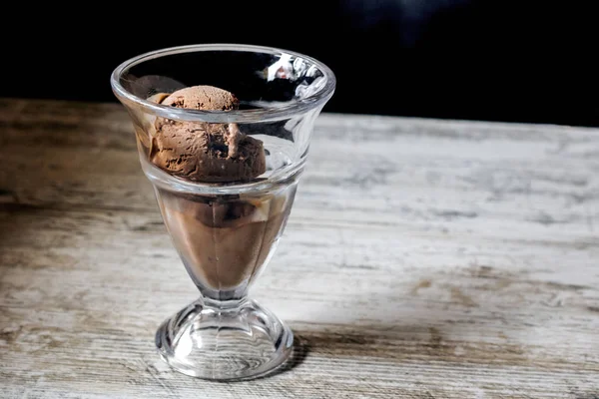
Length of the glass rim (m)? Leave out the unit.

0.095

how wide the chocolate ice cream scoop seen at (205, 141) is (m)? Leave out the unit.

0.042

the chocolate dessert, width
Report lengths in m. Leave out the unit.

0.061

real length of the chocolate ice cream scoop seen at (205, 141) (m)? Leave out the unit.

0.059

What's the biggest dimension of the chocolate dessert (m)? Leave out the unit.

0.094

